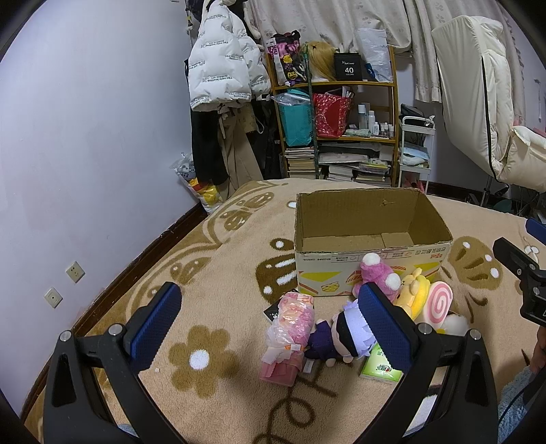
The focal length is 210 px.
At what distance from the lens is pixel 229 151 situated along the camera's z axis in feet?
3.89

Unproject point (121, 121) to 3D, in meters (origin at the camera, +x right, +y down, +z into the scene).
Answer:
(-0.796, -0.547, 0.824)

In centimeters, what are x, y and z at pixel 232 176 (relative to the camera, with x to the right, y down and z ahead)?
(-23.5, -29.0, 127.3)

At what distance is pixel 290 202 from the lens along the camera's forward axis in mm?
558

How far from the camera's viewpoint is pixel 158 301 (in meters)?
0.08

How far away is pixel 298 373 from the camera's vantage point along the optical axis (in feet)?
0.74

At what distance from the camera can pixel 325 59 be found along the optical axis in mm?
849

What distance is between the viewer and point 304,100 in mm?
970

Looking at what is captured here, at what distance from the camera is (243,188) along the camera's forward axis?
735mm

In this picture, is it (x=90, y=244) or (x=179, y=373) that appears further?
(x=90, y=244)

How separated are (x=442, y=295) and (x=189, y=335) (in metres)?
0.40

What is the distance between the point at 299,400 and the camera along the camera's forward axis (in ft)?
0.64

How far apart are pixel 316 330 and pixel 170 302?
0.23 m

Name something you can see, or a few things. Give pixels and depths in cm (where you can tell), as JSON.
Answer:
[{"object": "dark-haired doll", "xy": [336, 337], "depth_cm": 22.9}, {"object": "pink plush", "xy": [374, 273], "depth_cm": 22.5}, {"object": "open cardboard box", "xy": [369, 219], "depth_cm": 38.1}, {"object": "wall", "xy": [85, 153]}]

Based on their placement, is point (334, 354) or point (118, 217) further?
point (118, 217)

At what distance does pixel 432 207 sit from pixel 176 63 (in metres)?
1.52

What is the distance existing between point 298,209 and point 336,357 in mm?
232

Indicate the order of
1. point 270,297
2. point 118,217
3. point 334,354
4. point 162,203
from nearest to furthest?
point 334,354 < point 270,297 < point 118,217 < point 162,203
